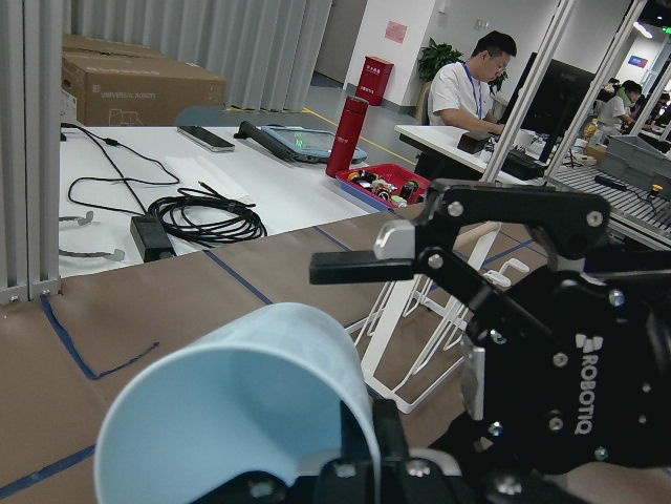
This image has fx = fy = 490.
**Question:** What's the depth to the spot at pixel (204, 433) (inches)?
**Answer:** About 7in from the camera.

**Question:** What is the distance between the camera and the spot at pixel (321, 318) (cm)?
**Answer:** About 20cm from the camera.

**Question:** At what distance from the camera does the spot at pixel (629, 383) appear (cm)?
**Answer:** About 17cm.

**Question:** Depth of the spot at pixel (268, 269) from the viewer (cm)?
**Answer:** The camera is 74cm from the spot at pixel (268, 269).

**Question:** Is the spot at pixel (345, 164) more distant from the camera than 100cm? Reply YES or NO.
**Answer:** YES

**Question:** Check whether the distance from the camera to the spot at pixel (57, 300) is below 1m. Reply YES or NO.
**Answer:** YES

